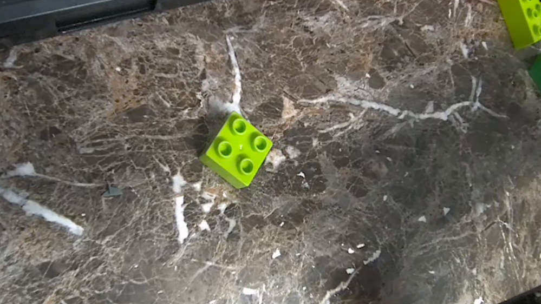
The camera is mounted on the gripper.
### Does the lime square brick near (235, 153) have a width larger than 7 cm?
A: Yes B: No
B

